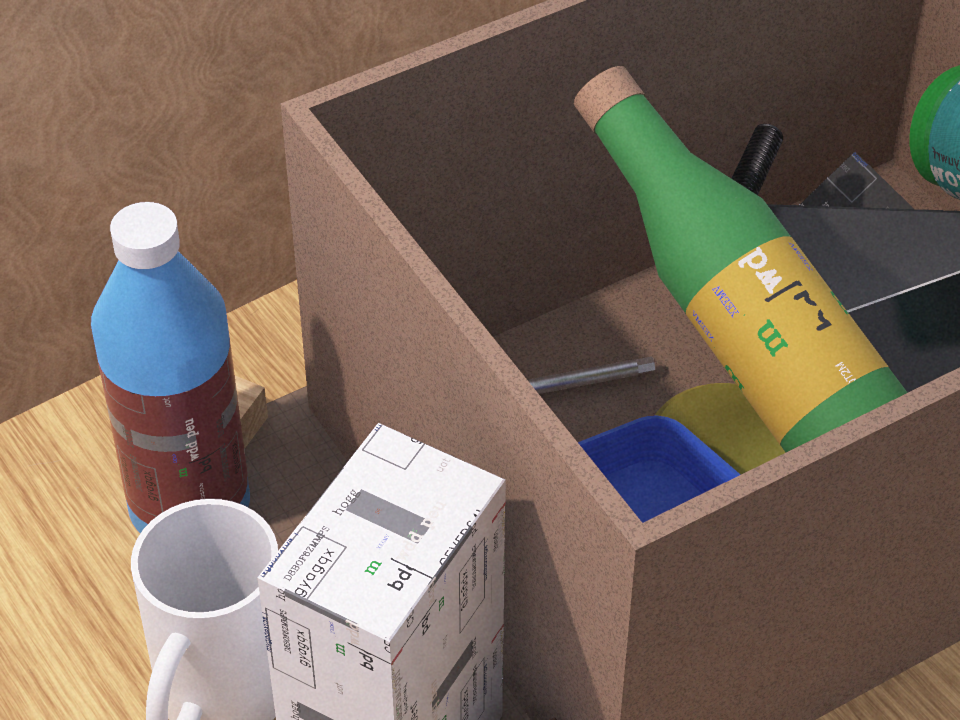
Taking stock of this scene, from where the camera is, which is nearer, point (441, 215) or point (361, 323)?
point (361, 323)

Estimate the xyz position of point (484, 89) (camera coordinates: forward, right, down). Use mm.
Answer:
(1064, 2, -133)

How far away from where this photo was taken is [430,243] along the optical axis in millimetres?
1121

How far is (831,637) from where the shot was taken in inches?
39.01

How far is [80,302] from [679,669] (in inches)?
33.32

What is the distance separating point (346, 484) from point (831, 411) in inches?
8.53

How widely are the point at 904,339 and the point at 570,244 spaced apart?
0.721 ft

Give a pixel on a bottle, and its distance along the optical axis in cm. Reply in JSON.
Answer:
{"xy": [739, 276], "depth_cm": 96.9}

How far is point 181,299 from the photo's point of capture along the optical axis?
998mm

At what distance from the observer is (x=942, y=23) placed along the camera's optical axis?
1200mm

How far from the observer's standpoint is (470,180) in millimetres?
1105

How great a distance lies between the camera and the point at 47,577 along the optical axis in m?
1.101

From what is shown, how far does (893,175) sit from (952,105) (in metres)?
0.210

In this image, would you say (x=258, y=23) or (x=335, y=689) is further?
(x=258, y=23)

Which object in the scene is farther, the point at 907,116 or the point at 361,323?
the point at 907,116

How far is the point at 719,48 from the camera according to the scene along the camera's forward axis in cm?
114.0

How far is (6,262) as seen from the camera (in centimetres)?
158.5

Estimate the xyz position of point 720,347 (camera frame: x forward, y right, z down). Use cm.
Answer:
(98.1, 10.9, -0.6)
